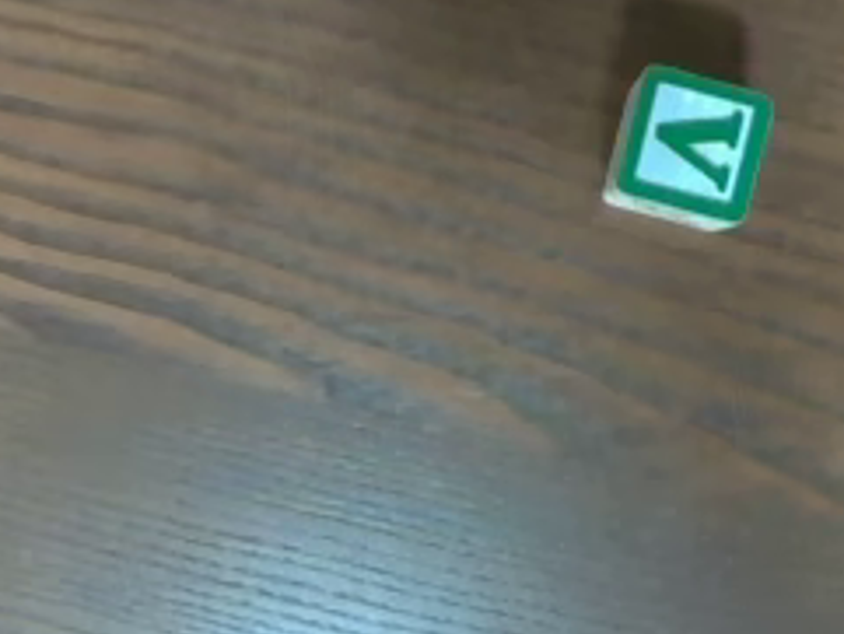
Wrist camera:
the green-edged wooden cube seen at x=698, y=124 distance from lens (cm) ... 25.7
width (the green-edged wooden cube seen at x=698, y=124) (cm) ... 3.2
